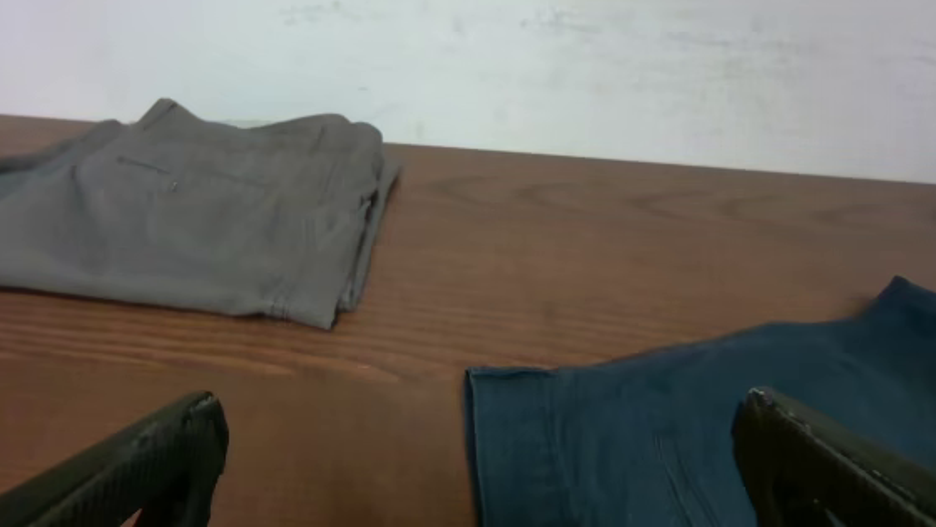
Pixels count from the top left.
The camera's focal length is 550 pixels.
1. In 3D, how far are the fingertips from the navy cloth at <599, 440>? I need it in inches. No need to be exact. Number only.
9
